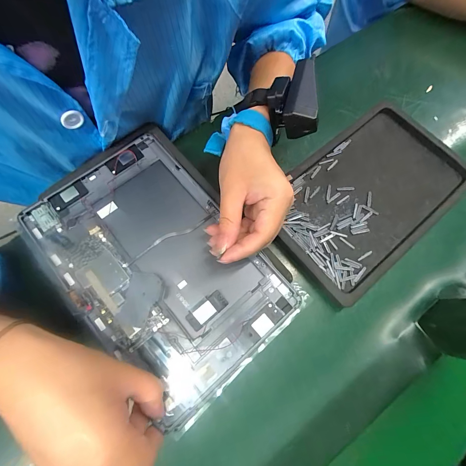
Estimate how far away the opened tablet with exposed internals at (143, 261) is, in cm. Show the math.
Edge pixels: (82, 165), (241, 369)
True size ≈ 26.0 cm
Size in pixels = √((241 − 82)² + (369 − 165)²) = 259 px
Focal length ≈ 260 px
Depth = focal length × true size / size in pixels = 260 × 26.0 / 259 = 26.1 cm
